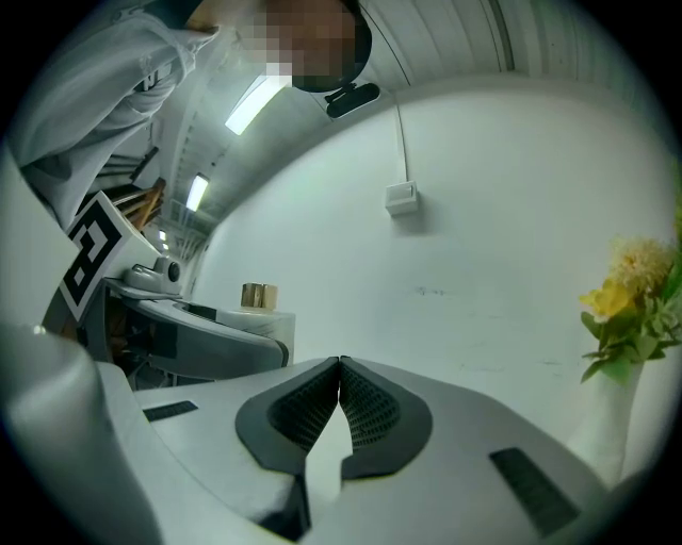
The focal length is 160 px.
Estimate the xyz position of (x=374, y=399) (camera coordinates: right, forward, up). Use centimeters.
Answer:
(1.6, 6.6, -6.1)

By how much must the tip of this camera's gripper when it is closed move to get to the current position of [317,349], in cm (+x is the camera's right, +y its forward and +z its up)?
(-6.8, 34.6, -17.6)

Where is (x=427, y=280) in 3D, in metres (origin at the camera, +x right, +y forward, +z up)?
(0.198, 0.347, -0.017)

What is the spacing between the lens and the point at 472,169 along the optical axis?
1.169 ft

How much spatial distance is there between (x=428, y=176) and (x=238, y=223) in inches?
71.02

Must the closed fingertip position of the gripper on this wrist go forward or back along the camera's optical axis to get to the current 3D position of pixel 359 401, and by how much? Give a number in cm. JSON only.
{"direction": "back", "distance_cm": 3.0}

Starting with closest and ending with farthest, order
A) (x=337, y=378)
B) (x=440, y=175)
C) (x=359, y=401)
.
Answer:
(x=359, y=401), (x=337, y=378), (x=440, y=175)

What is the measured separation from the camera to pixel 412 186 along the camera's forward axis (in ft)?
1.30

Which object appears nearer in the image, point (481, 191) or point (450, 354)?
point (450, 354)

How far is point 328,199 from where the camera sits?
2.233 ft

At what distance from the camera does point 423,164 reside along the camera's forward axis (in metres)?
0.46

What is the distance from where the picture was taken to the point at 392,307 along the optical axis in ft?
1.22

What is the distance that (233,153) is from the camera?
1.51m

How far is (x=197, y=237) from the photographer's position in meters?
3.29

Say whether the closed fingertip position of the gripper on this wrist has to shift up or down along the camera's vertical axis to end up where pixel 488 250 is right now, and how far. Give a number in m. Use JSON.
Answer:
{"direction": "up", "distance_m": 0.103}

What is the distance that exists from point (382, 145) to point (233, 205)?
2458 mm

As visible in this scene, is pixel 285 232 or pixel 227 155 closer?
pixel 285 232

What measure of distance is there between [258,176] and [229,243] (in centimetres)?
108.7

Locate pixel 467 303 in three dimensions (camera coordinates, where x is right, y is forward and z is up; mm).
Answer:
(260, 284, -64)

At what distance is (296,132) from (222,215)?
227.8 cm

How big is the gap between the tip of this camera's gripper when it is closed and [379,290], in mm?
318

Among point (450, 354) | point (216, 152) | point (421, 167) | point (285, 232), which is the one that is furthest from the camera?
point (216, 152)

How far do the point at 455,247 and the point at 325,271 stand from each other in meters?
0.39

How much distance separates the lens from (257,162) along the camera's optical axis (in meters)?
1.67

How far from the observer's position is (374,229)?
1.581ft

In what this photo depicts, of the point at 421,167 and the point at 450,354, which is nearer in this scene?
the point at 450,354

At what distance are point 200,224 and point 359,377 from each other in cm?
447.4
